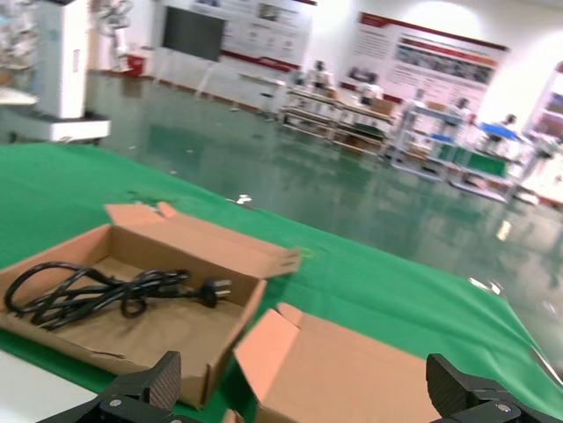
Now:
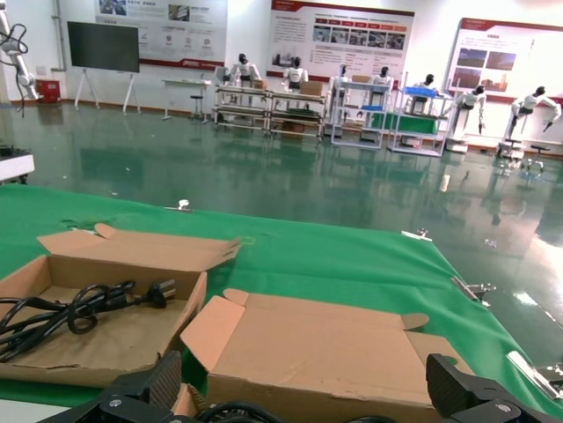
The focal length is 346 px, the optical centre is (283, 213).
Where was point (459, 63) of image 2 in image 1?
[548, 108]
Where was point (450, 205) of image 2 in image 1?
[506, 256]
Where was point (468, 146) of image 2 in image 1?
[538, 198]
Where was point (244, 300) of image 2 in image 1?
[298, 319]
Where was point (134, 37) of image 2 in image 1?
[221, 29]
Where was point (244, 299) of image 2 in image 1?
[299, 318]
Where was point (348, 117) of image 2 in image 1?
[414, 143]
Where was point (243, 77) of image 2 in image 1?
[316, 84]
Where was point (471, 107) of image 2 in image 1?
[550, 156]
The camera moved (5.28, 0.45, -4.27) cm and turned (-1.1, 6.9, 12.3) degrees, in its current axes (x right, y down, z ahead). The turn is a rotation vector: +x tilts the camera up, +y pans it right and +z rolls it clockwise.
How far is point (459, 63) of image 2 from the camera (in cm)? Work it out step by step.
In image 1: (548, 108)
Lens distortion: small
Corrected for the turn = (548, 108) rotated by (1.1, -6.9, -12.3) degrees = (463, 63)
Shift in x = 463 - 459 = 4 px, too small to triangulate
Estimated depth ≈ 599.3 cm
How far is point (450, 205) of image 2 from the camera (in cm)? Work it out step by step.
In image 1: (506, 256)
Lens distortion: small
Corrected for the turn = (506, 256) rotated by (1.1, -6.9, -12.3) degrees = (454, 206)
Shift in x = 454 - 450 = 4 px, too small to triangulate
Estimated depth ≈ 387.6 cm
